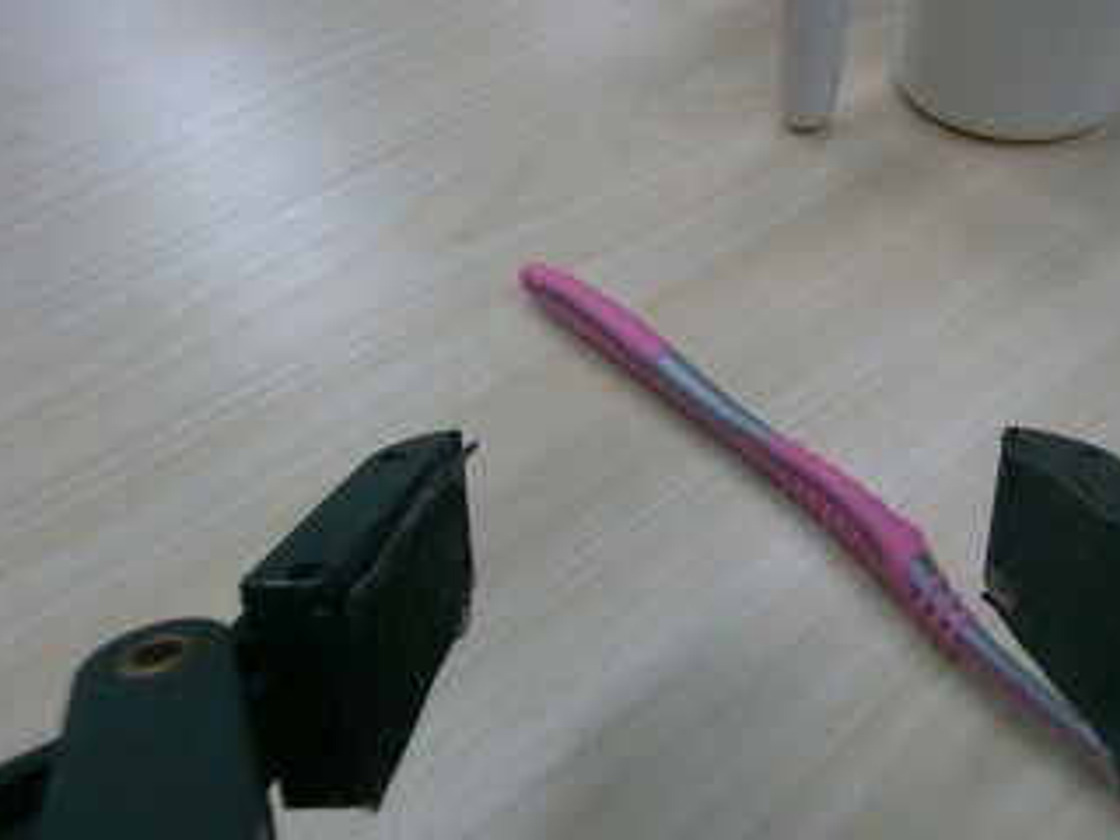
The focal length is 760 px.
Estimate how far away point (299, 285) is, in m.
0.205
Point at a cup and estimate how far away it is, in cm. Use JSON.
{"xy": [1020, 68], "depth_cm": 20.3}
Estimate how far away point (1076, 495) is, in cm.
8.2
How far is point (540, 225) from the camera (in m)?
0.213
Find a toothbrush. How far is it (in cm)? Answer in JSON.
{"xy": [880, 533], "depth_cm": 14.5}
